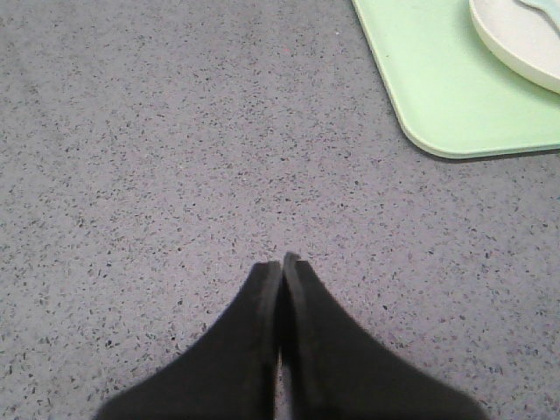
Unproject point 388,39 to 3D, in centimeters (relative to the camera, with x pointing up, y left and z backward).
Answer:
(13.1, -9.4, -37.3)

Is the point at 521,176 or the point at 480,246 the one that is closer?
the point at 480,246

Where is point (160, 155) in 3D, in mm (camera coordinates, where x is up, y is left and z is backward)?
(25, 84, -301)

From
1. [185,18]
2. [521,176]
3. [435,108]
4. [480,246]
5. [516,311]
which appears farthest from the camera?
[185,18]

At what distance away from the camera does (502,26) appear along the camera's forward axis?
382 mm

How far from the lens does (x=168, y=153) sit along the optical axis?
30.2 cm

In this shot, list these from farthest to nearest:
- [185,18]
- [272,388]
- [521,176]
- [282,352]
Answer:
[185,18], [521,176], [282,352], [272,388]

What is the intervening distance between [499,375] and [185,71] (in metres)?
0.30

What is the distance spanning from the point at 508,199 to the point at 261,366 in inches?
10.31

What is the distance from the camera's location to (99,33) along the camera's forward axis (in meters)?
0.38

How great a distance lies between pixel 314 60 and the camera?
36.0cm

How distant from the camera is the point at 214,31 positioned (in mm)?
381

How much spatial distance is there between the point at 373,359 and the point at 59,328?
214 millimetres

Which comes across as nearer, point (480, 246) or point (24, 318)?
point (24, 318)

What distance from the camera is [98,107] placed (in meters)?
0.33

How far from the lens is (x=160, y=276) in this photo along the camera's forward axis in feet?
0.82

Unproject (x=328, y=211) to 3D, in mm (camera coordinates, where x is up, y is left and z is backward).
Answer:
(-13, -31, -276)

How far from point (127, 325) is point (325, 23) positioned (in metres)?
0.30

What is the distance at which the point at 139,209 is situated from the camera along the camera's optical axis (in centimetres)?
27.5

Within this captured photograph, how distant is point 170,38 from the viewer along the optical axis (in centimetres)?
37.5

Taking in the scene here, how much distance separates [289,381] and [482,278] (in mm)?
198

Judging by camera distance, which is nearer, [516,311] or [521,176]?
[516,311]

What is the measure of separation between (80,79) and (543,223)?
351 millimetres
